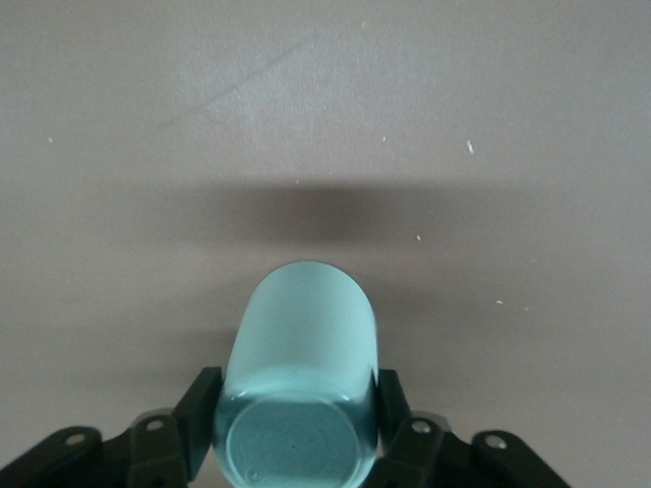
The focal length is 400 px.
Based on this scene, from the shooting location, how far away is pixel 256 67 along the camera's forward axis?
0.176m

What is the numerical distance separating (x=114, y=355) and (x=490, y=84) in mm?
233

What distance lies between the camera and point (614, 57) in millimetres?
173

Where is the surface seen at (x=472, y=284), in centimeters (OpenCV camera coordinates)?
(7.3, 2.0, 19.9)

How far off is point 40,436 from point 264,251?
0.566 ft

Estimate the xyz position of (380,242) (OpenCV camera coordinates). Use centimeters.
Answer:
(2.6, -0.2, 19.4)

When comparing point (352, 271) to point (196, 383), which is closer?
point (196, 383)

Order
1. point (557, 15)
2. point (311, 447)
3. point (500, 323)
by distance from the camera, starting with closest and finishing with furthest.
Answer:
point (311, 447), point (557, 15), point (500, 323)

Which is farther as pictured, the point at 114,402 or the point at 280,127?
the point at 114,402

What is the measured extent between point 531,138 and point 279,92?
0.119 metres

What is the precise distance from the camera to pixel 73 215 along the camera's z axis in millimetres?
193

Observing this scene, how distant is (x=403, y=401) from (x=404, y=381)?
0.086 metres

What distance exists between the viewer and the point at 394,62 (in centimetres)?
17.5

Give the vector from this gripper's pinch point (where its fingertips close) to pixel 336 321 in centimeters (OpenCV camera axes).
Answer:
(1.4, -3.0, -0.9)

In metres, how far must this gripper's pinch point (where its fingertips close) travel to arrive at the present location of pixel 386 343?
0.060

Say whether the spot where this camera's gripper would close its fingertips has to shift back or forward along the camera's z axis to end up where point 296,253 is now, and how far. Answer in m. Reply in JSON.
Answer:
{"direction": "forward", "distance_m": 0.032}

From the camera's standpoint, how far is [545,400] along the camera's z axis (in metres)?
0.214

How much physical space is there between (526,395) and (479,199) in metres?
0.113

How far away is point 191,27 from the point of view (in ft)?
0.566

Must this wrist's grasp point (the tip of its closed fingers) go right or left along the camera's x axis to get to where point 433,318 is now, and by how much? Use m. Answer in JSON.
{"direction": "right", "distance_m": 0.065}

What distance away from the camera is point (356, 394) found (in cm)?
12.6

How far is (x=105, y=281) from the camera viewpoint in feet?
0.659

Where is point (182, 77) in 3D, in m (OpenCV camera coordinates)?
(-0.066, -0.076, 0.178)

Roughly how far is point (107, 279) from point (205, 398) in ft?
0.334

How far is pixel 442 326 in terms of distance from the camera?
204mm

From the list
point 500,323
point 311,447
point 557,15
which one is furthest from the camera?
point 500,323

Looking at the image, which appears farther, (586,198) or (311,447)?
(586,198)
